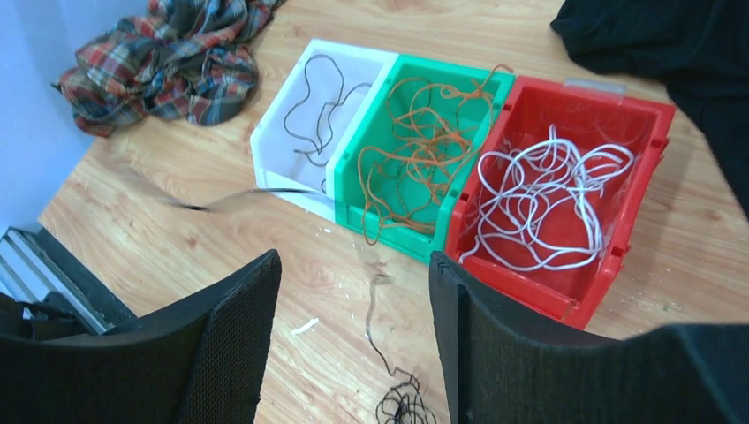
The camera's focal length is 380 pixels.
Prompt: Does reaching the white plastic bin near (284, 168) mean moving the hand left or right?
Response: Looks like left.

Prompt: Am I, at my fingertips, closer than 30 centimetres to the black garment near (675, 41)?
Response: nope

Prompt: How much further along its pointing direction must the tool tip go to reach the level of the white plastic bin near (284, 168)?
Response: Something like 256 millimetres.

